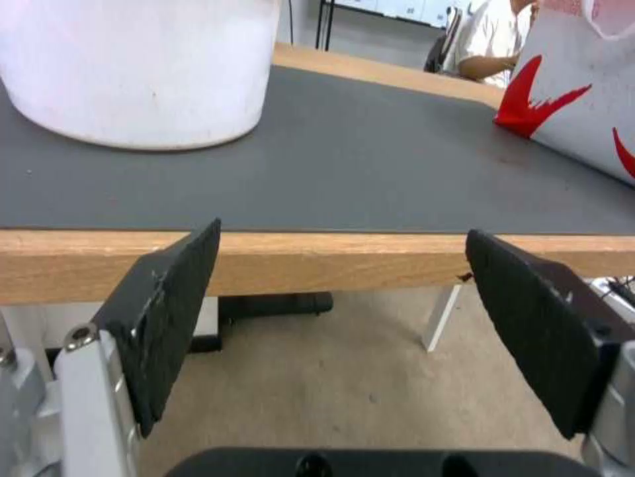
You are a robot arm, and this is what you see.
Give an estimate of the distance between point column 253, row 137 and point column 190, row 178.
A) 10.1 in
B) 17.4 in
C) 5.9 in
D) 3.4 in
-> D
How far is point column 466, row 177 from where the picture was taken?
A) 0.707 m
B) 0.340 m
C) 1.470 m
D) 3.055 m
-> B
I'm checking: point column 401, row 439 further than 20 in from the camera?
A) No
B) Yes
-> B
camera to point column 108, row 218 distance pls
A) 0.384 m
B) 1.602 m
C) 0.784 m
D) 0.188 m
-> D
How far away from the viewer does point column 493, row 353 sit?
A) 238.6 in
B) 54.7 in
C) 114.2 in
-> B
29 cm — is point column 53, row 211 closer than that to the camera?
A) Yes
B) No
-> A
